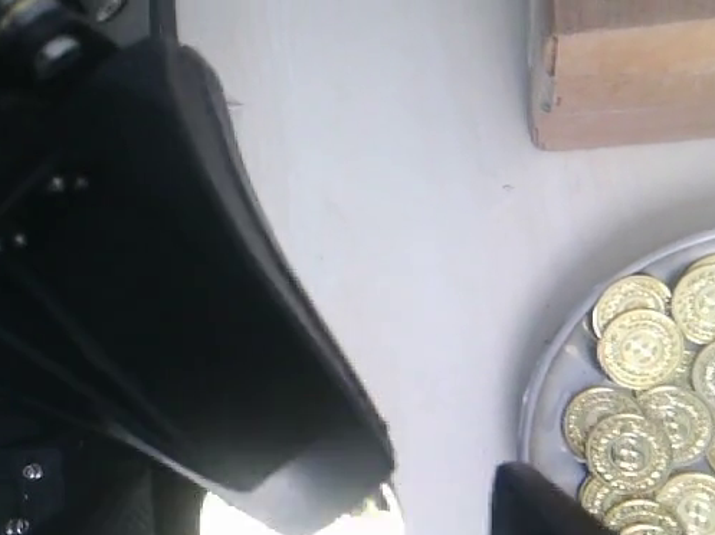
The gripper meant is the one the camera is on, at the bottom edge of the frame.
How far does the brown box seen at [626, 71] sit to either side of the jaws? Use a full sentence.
The lateral shift required before the jaws line up with the brown box is 11.1 centimetres to the right.
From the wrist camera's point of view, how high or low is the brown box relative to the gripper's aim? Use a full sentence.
In the gripper frame, the vertical correction needed to align with the brown box is 6.7 centimetres up.
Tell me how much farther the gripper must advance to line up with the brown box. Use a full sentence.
The forward distance from the fingertips along the approach axis to the brown box is 16.9 centimetres.
